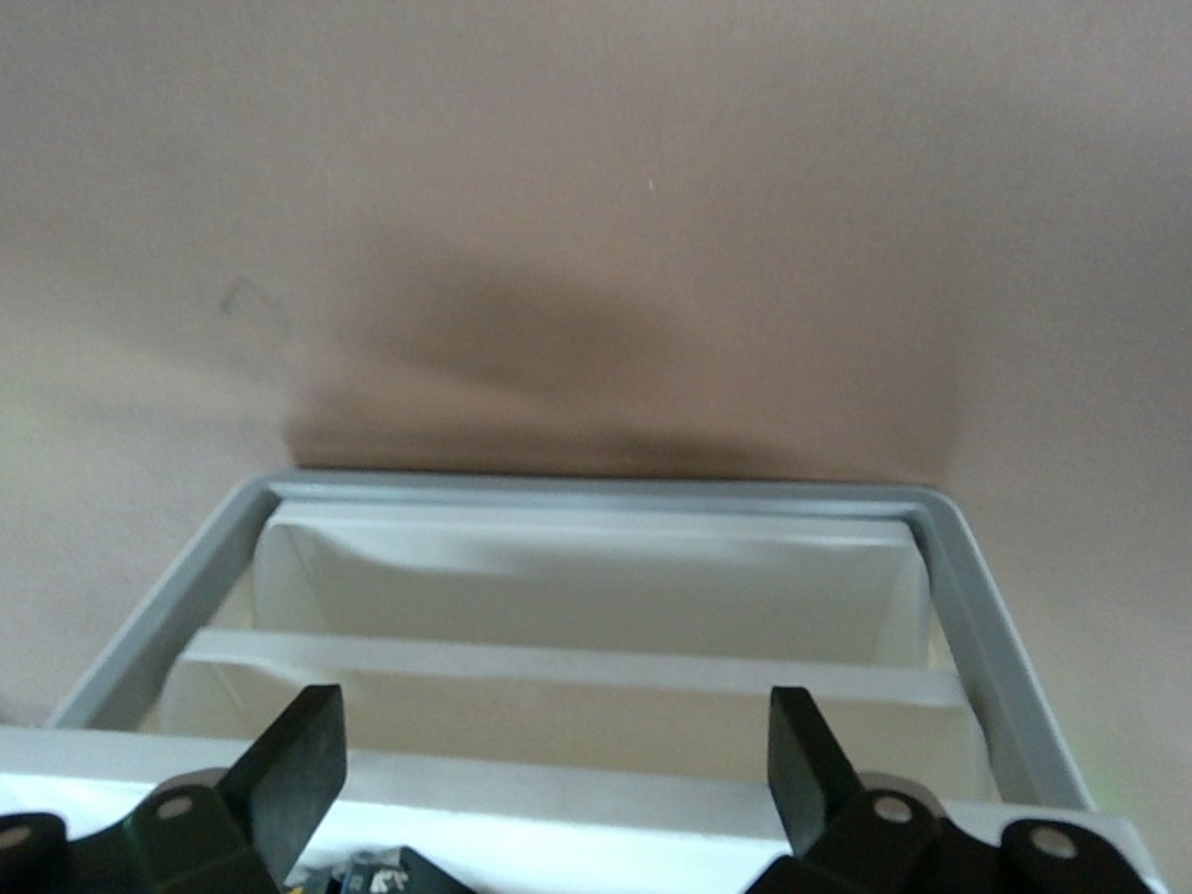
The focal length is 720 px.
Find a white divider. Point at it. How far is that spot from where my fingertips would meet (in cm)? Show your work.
Where the fingertips would meet: at (556, 727), depth ≈ 16.4 cm
White divider: at (555, 578), depth ≈ 29.9 cm
Forward = object depth - fingertip depth = 29.9 - 16.4 = 13.5 cm
Right of the fingertips ≈ -0.9 cm
Down from the fingertips ≈ -1.1 cm
Total distance = √(forward² + right² + down²) = √(13.5² + (-0.9)² + (-1.1)²) = 13.6 cm
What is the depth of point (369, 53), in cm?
20.7
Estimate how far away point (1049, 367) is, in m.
0.24
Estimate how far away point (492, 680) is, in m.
0.23
